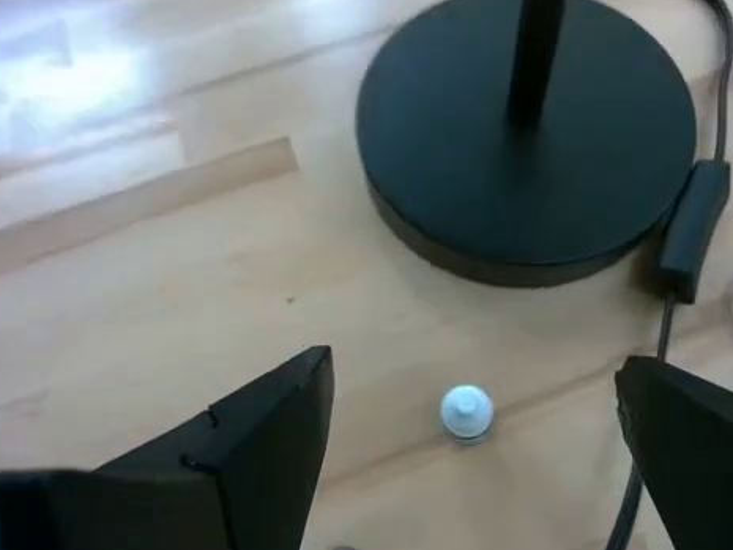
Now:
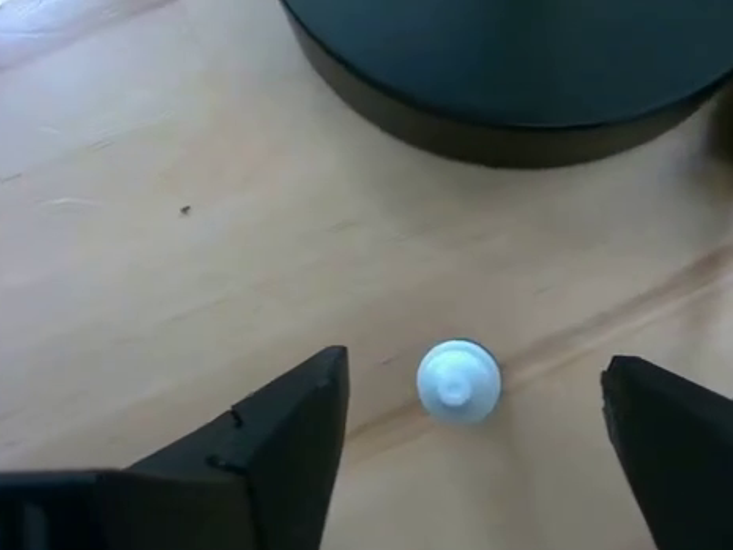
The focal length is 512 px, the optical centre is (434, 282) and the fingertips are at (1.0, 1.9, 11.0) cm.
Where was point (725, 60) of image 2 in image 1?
[634, 230]
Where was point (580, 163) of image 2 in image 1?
[549, 286]
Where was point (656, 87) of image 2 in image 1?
[593, 243]
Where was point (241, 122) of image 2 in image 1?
[330, 248]
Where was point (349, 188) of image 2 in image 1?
[400, 293]
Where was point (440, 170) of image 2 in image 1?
[460, 285]
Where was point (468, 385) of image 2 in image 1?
[475, 405]
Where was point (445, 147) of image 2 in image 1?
[463, 271]
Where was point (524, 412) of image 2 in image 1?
[510, 447]
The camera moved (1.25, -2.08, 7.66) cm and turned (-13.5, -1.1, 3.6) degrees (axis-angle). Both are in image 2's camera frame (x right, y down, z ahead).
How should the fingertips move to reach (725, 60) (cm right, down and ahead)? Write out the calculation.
Match in image 1: (634, 230)
Lens distortion: small
Corrected for the turn = (634, 230) rotated by (13.5, 1.1, -3.6) degrees = (649, 88)
Parallax in x = 649 - 725 = -76 px
Pixels from centre = 649 - 434 = 215 px
Depth = (focal length × move right - pixels from centre × move ahead) / parallax = (512 × 1.25 - 215 × 7.66) / (-76) = (640 - 1646.9) / (-76) = -1006.9 / (-76) = 13.2 cm
Right of the camera = (x - centre x) × depth / focal length = (725 - 434) × 13.2 / 512 = 7.5 cm
Down from the camera = (y - centre y) × depth / focal length = (60 - 282) × 13.2 / 512 = -5.7 cm
Offset = (right, down, depth) - fingertips = (7.5, -5.7, 13.2) - (1.0, 1.9, 11.0) = (6.5, -7.6, 2.2) cm
If I closed now, would that point be between the fingertips? no
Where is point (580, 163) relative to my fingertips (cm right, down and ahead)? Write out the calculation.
Match in image 1: (549, 286)
Lens distortion: small
Corrected for the turn = (549, 286) rotated by (13.5, 1.1, -3.6) degrees = (559, 155)
Parallax in x = 559 - 580 = -21 px
Pixels from centre = 559 - 434 = 125 px
Depth = (focal length × move right - pixels from centre × move ahead) / parallax = (512 × 1.25 - 125 × 7.66) / (-21) = (640 - 957.5) / (-21) = -317.5 / (-21) = 15.1 cm
Right of the camera = (x - centre x) × depth / focal length = (580 - 434) × 15.1 / 512 = 4.3 cm
Down from the camera = (y - centre y) × depth / focal length = (163 - 282) × 15.1 / 512 = -3.5 cm
Offset = (right, down, depth) - fingertips = (4.3, -3.5, 15.1) - (1.0, 1.9, 11.0) = (3.3, -5.4, 4.1) cm
If I closed now, would that point be between the fingertips? no
